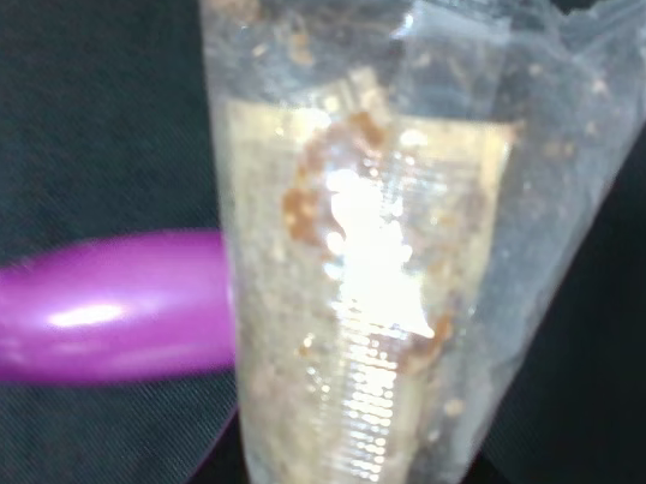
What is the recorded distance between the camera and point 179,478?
293mm

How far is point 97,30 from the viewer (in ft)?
0.870

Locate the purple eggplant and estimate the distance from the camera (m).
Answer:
(84, 306), 0.240 m

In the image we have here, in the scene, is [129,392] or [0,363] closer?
[0,363]

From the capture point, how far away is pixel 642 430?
0.937 feet

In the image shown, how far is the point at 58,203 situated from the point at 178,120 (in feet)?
0.181

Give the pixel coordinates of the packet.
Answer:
(372, 270)

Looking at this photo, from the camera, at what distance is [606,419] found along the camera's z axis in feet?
0.935

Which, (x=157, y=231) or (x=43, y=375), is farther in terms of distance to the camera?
(x=157, y=231)

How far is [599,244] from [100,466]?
0.211 m

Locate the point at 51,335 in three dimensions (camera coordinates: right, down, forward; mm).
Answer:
(-90, 31, 242)

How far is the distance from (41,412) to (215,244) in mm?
108

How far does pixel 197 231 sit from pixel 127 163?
44mm

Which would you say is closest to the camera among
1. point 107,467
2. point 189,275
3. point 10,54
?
point 189,275

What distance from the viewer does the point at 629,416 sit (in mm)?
285

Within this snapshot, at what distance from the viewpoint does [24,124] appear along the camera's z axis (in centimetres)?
27.0

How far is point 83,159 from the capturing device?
27.2 centimetres

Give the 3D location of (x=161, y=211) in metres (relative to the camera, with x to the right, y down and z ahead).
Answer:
(-0.061, -0.011, 0.275)

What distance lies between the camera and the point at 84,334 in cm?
24.1
